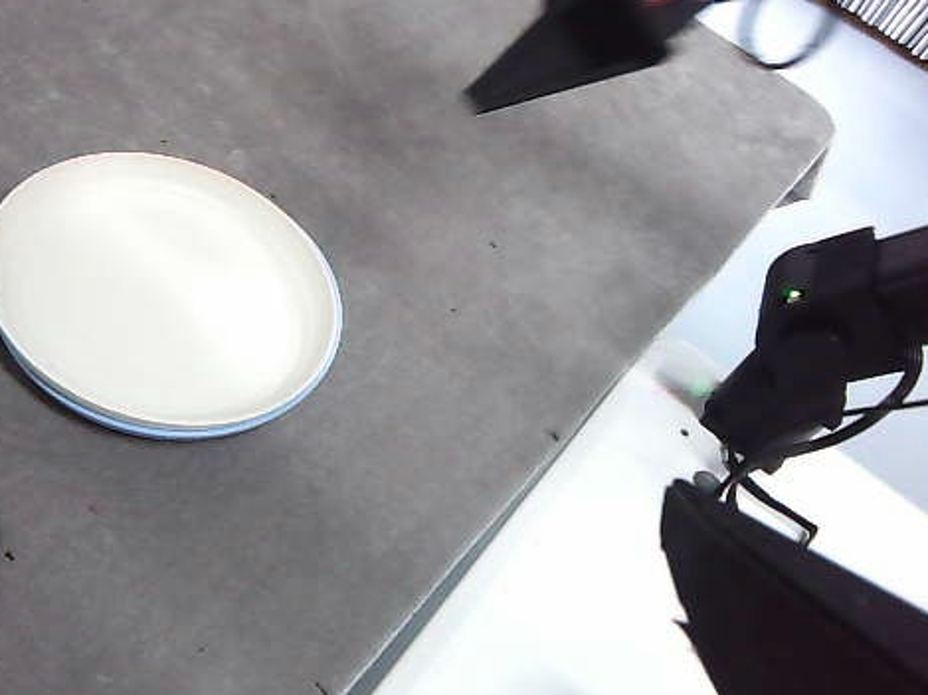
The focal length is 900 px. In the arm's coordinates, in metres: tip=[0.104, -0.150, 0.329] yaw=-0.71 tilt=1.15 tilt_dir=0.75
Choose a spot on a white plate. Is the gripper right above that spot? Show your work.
White plate: pixel (153, 292)
Where the gripper would land: below the image
Offset right in the image ≈ -0.043 m
Offset up in the image ≈ 0.309 m
Image right, in the arm's axes = (cos(yaw), sin(yaw)) = (cos(-0.71), sin(-0.71)) = (0.758, -0.652)
Image up, in the arm's axes = (-sin(yaw), cos(yaw)) = (0.652, 0.758)
Move = offset right · image right + offset up · image up = -0.043 · (0.758, -0.652) + 0.309 · (0.652, 0.758) = (0.169, 0.262) m
Target = tip + move = (0.104, -0.150) + (0.169, 0.262) = (0.273, 0.112) m
Distance to move = √(0.169² + 0.262²) = 0.312 m
Lined up (within 0.02 m)? 0.312 ≥ 0.02, so no
